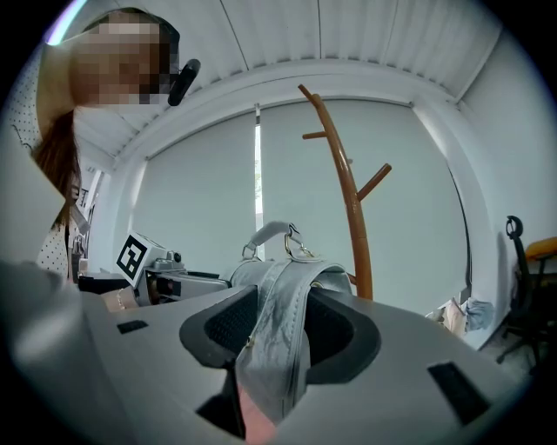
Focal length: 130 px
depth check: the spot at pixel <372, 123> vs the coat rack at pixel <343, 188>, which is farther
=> the spot at pixel <372, 123>
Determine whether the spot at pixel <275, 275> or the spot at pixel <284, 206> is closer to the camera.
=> the spot at pixel <275, 275>
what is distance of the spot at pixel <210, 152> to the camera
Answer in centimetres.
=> 103.6 cm
